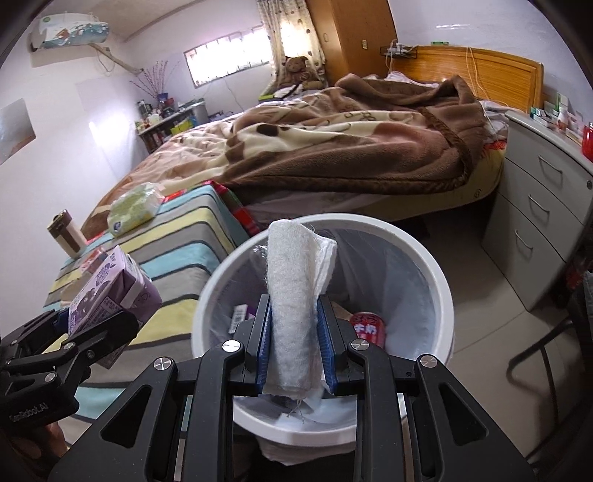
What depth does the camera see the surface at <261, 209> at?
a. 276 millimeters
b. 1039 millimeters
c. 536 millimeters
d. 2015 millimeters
c.

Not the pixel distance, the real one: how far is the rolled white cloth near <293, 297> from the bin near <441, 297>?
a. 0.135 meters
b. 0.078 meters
a.

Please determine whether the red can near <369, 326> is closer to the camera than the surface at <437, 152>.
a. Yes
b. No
a.

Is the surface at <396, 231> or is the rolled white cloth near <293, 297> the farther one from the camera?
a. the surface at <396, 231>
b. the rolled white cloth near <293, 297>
a.

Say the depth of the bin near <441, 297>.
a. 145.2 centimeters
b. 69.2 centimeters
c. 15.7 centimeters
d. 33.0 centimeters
c.

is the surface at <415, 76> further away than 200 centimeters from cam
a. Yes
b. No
b.

